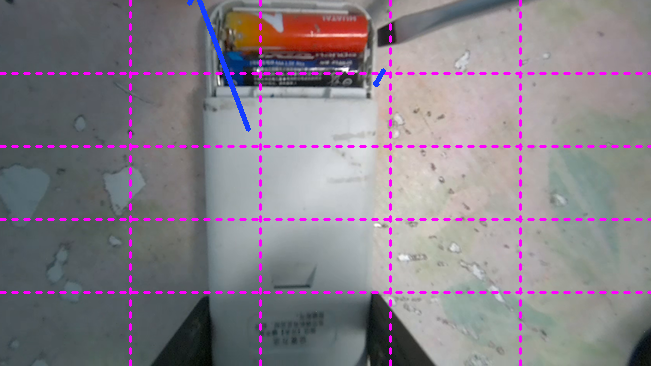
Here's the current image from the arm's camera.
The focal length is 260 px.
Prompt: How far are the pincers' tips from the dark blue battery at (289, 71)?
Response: 0.08 meters

